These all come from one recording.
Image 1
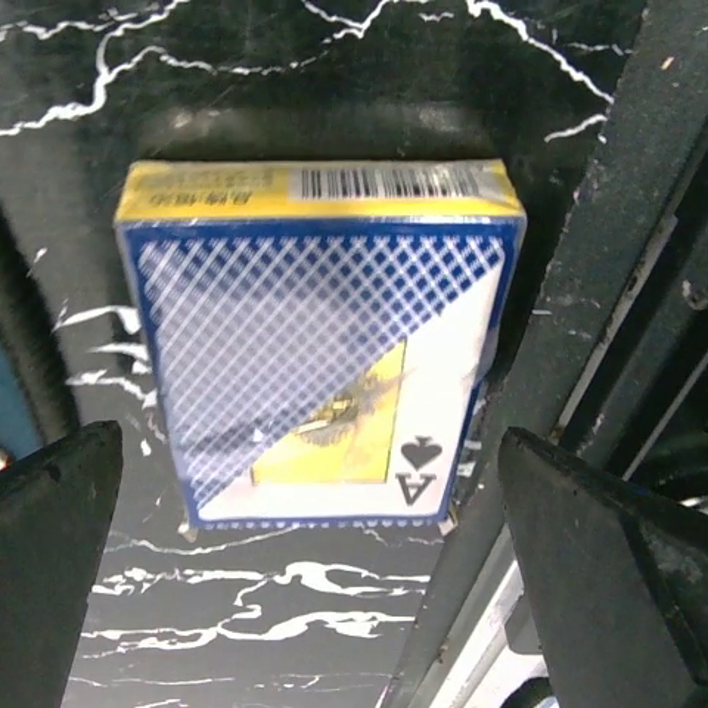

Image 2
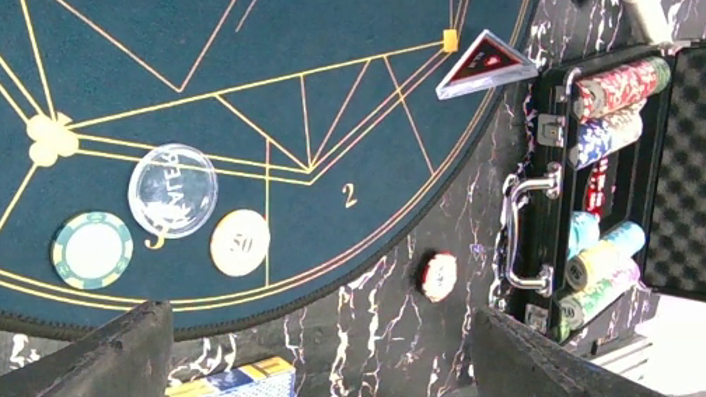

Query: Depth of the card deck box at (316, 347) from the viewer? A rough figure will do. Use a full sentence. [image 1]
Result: Along the camera's viewing axis, the card deck box at (316, 347) is 12 cm out.
